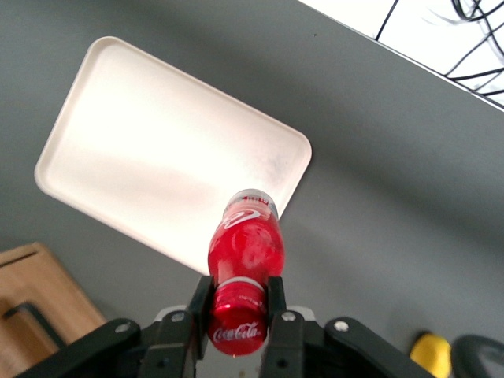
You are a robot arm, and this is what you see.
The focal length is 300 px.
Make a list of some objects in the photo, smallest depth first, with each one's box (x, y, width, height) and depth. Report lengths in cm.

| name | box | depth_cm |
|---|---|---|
| wooden box | [0, 243, 106, 135] | 41.7 |
| yellow plastic object | [410, 333, 41, 45] | 47.0 |
| white rectangular tray | [35, 37, 276, 237] | 48.2 |

